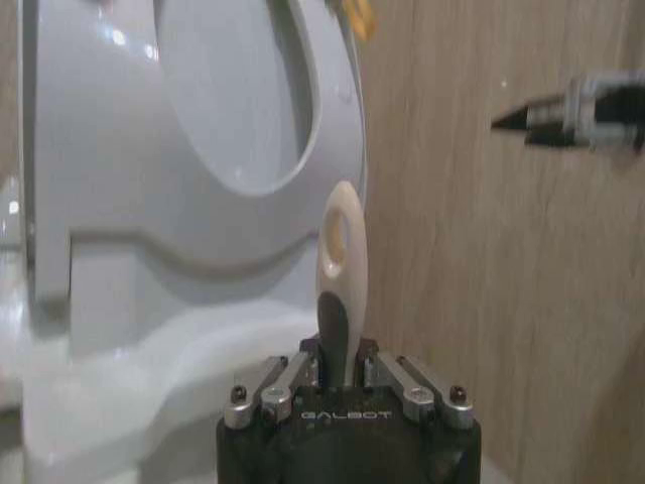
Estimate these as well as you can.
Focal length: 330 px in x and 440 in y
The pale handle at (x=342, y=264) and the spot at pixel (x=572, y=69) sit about 0.624 m from each other.
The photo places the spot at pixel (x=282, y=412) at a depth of 0.120 m.
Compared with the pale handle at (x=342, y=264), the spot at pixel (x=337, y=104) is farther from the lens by 0.288 m.
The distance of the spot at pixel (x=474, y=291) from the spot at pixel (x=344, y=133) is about 0.400 m.
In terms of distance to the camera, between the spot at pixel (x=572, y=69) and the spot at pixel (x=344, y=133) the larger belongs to the spot at pixel (x=572, y=69).
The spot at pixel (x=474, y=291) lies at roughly 0.673 m from the camera.
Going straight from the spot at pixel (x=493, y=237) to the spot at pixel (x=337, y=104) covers 0.396 m.
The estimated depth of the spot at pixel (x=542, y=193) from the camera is 0.590 m.
